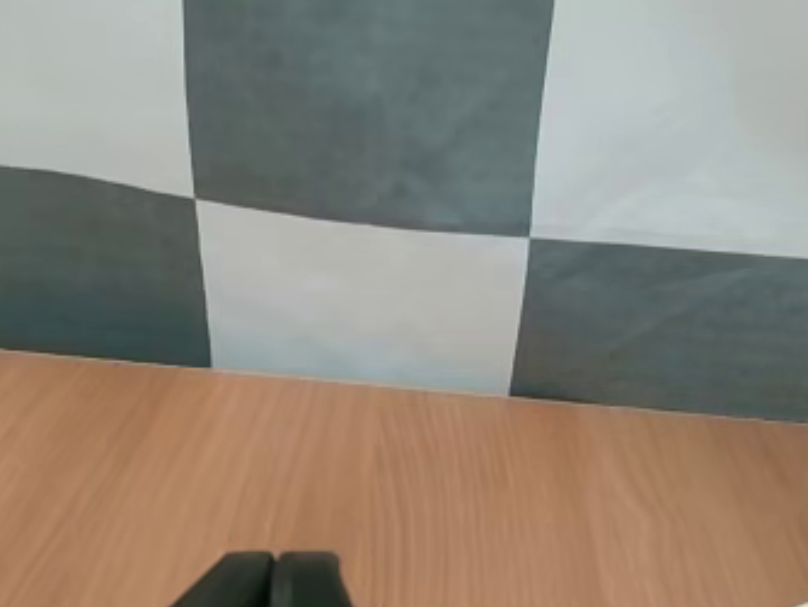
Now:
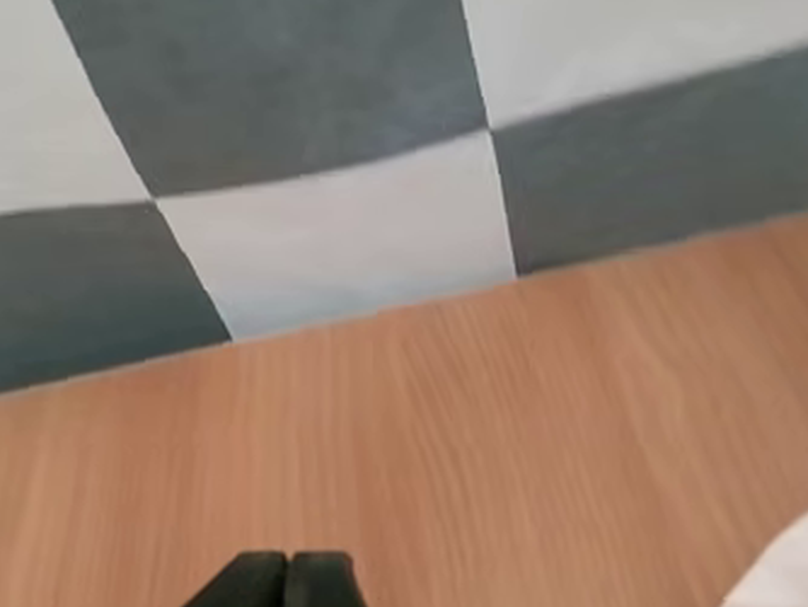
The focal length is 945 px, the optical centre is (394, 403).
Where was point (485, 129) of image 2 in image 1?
[525, 236]
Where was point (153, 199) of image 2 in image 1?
[195, 199]
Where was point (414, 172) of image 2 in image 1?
[447, 256]
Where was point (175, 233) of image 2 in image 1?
[201, 240]
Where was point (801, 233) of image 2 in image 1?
[791, 436]
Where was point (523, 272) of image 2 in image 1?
[516, 393]
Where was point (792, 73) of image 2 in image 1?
out of view
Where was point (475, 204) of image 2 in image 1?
[493, 307]
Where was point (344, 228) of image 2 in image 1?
[362, 290]
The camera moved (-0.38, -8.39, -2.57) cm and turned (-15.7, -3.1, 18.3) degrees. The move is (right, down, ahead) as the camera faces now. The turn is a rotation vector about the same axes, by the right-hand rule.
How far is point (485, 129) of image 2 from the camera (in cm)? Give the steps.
Same point in image 1: (525, 236)
Lens distortion: small
Corrected for the turn = (525, 236) rotated by (15.7, 3.1, -18.3) degrees = (483, -97)
Shift in y = -97 - 129 = -226 px
Pixels from centre = -97 - 403 = -500 px
Depth = (focal length * move down - pixels from centre * move ahead) / shift = (945 * (-8.39) - (-500) * (-2.57)) / (-226) = (-7928.55 - 1285) / (-226) = -9213.55 / (-226) = 40.8 cm
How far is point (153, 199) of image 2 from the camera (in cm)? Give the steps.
Same point in image 1: (195, 199)
Lens distortion: small
Corrected for the turn = (195, 199) rotated by (15.7, 3.1, -18.3) degrees = (130, -13)
Shift in y = -13 - 199 = -212 px
Pixels from centre = -13 - 403 = -416 px
Depth = (focal length * move down - pixels from centre * move ahead) / shift = (945 * (-8.39) - (-416) * (-2.57)) / (-212) = (-7928.55 - 1069.12) / (-212) = -8997.67 / (-212) = 42.4 cm
